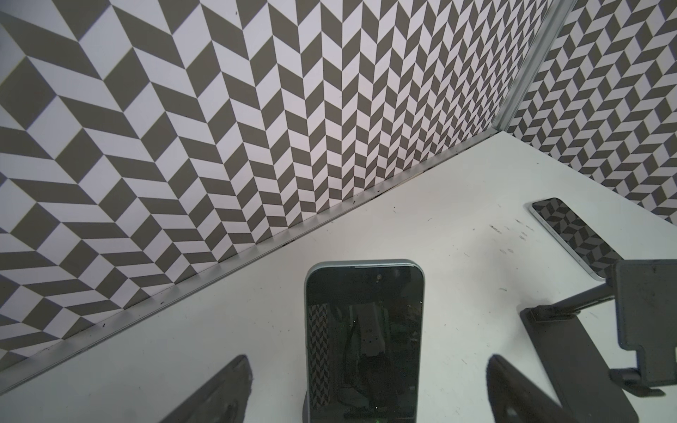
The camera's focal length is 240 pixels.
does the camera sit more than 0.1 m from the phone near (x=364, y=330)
yes

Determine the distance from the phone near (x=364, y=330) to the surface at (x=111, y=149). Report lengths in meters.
around 0.227 m

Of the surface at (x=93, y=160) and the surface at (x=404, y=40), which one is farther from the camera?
the surface at (x=404, y=40)

